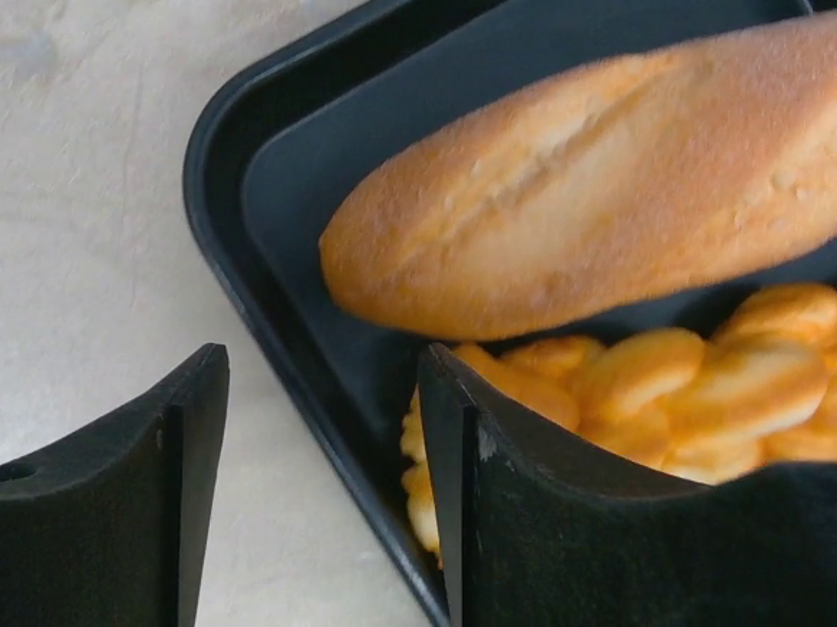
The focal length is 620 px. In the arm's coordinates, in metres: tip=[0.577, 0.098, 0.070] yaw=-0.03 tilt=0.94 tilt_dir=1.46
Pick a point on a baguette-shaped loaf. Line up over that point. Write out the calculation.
Baguette-shaped loaf: at (675, 164)
Going straight down, the gripper lands at: (311, 347)
Offset right in the image ≈ 0.089 m
Offset up in the image ≈ 0.048 m
Image right, in the arm's axes = (cos(yaw), sin(yaw)) = (cos(-0.03), sin(-0.03)) = (1.000, -0.030)
Image up, in the arm's axes = (-sin(yaw), cos(yaw)) = (0.030, 1.000)
Move = offset right × image right + offset up × image up = 0.089 × (1.000, -0.030) + 0.048 × (0.030, 1.000) = (0.090, 0.045) m
New position = tip + move = (0.577, 0.098) + (0.090, 0.045) = (0.667, 0.143) m
Length of the move = √(0.090² + 0.045²) = 0.101 m
Already lined up (within 0.02 m)? 0.101 ≥ 0.02, so no
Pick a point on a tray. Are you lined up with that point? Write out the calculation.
Tray: at (531, 6)
Going straight down, the gripper lands at: (311, 347)
Offset right in the image ≈ 0.075 m
Offset up in the image ≈ 0.112 m
Image right, in the arm's axes = (cos(yaw), sin(yaw)) = (cos(-0.03), sin(-0.03)) = (1.000, -0.030)
Image up, in the arm's axes = (-sin(yaw), cos(yaw)) = (0.030, 1.000)
Move = offset right × image right + offset up × image up = 0.075 × (1.000, -0.030) + 0.112 × (0.030, 1.000) = (0.078, 0.110) m
New position = tip + move = (0.577, 0.098) + (0.078, 0.110) = (0.655, 0.208) m
Length of the move = √(0.078² + 0.110²) = 0.135 m
Lined up (within 0.02 m)? 0.135 ≥ 0.02, so no
